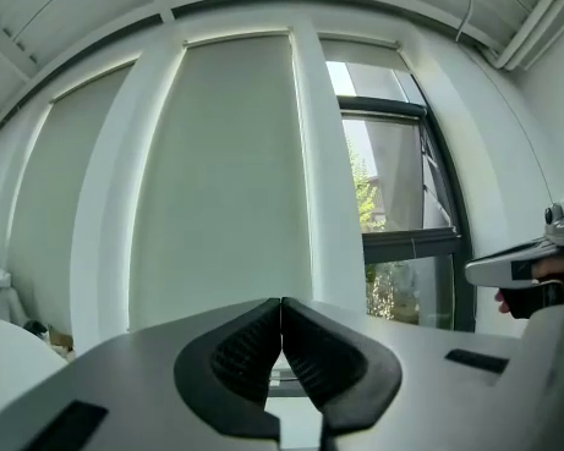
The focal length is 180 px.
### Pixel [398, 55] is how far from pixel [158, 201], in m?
Around 2.00 m.

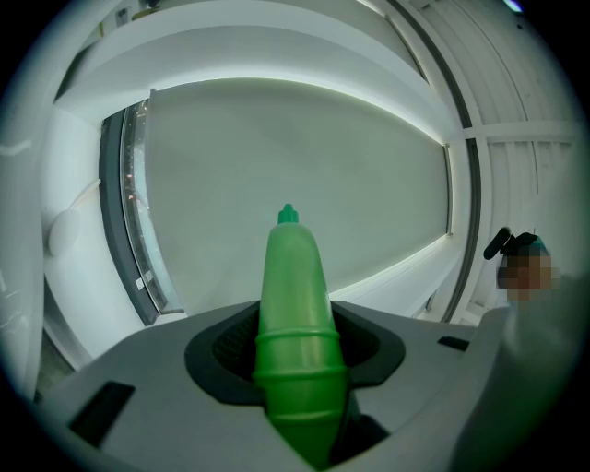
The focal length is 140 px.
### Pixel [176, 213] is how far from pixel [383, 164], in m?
Around 0.72 m.

